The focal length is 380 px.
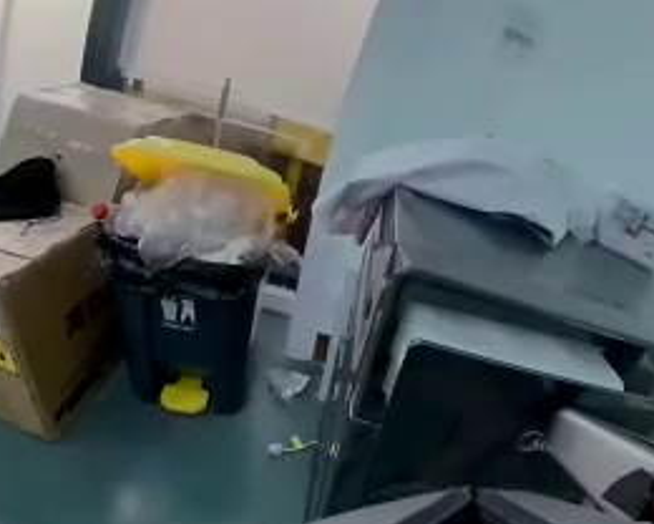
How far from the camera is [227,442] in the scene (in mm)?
1025

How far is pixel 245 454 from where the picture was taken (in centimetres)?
99.7

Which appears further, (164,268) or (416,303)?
(164,268)

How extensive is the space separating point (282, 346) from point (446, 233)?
1.190 meters

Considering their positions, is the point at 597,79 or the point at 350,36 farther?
the point at 350,36

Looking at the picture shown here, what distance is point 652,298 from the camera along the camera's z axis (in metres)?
0.325

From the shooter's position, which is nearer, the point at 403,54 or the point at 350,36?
the point at 403,54

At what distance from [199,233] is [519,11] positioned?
924mm

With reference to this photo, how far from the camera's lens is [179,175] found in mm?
830

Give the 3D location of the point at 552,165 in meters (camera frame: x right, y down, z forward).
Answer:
(0.252, -0.123, 0.388)

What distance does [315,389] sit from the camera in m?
1.252

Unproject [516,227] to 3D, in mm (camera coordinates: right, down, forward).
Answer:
(207, -43, 388)

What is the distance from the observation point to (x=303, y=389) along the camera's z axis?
1.249 metres

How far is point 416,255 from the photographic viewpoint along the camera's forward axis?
25.0 centimetres

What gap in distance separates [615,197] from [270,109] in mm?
1214

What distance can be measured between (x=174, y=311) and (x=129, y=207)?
24.7 centimetres

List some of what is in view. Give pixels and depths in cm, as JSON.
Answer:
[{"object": "black bin", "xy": [179, 333], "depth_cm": 96.4}]

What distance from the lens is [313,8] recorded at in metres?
1.218
